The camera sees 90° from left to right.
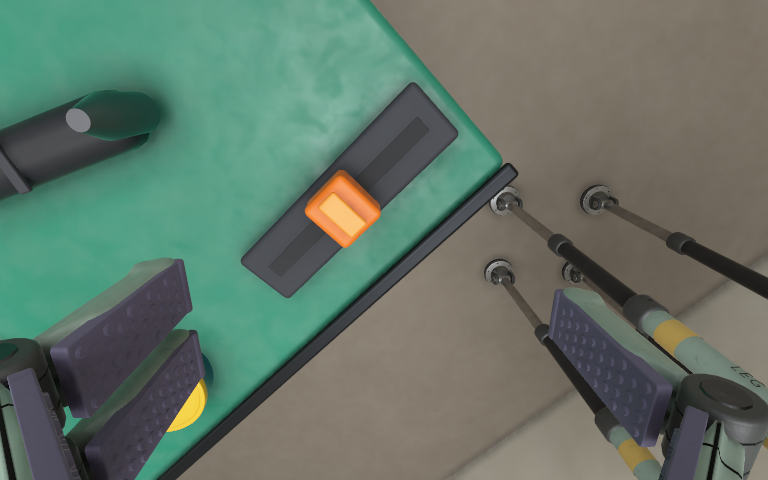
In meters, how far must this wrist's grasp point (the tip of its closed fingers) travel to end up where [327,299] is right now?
0.335

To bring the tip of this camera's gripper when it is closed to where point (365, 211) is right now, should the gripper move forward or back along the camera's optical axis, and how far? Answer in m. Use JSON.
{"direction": "forward", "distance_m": 0.224}

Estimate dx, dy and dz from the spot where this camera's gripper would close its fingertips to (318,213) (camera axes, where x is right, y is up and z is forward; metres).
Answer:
(-0.057, 0.050, 0.222)

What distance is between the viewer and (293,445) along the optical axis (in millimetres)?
1547

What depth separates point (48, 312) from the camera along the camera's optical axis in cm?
43.9

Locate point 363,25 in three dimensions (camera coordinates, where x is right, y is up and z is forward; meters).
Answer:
(-0.019, 0.196, 0.350)

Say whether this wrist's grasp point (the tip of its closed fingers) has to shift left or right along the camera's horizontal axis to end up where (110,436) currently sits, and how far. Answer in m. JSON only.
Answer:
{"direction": "left", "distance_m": 0.060}

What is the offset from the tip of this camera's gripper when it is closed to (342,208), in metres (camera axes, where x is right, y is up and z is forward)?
(-0.035, 0.054, 0.215)

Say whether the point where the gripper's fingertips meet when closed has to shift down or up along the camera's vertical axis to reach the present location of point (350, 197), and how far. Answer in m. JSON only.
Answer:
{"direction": "up", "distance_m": 0.064}

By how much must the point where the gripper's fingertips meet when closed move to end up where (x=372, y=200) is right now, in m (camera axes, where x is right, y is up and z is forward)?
(-0.008, 0.063, 0.236)

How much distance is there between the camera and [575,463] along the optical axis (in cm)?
133.8

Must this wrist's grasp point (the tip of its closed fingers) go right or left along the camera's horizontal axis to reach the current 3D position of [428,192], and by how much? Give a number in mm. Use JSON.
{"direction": "right", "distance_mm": 51}

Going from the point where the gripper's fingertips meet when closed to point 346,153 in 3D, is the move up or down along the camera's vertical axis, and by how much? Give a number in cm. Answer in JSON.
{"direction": "up", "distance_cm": 11.0}

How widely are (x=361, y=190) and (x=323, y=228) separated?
0.051 meters

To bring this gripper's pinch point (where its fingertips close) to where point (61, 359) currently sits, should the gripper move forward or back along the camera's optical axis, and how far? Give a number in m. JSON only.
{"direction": "back", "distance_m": 0.053}

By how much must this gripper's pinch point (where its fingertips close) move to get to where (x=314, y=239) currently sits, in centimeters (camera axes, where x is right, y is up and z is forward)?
(-7.0, 2.6, 27.2)

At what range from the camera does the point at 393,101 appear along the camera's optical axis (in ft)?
1.181

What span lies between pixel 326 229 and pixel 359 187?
0.051 m

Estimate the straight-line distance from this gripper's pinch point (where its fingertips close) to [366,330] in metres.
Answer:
1.265

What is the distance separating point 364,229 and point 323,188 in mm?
54
